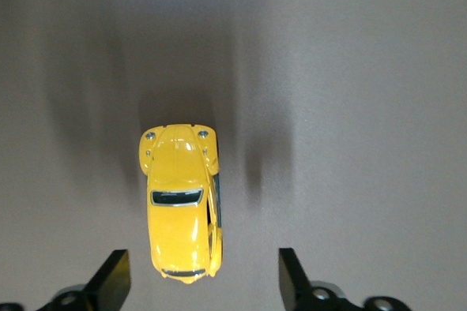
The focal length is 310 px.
(1) How far to the left or right of where the gripper is pointing is the yellow beetle car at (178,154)?
Solution: 1.4 cm to the left
(2) How far should the end effector advance along its axis to be level with the yellow beetle car?
Solution: 0.6 cm
